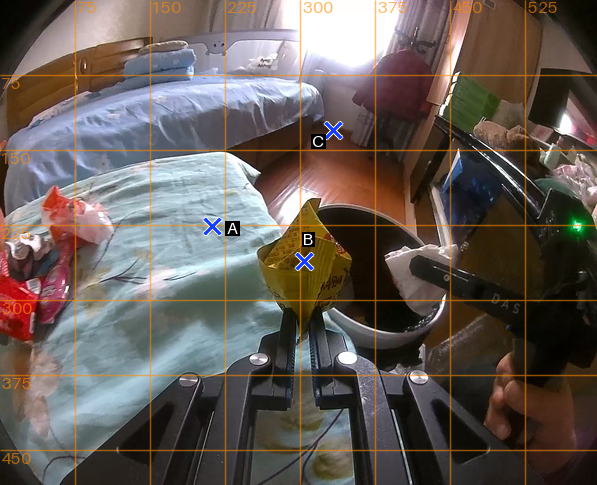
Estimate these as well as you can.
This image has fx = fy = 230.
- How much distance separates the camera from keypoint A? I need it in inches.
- 8.2 inches
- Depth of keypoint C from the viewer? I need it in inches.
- 86.7 inches
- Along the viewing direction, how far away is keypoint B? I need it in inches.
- 4.1 inches
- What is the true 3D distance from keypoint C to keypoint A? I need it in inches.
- 95.6 inches
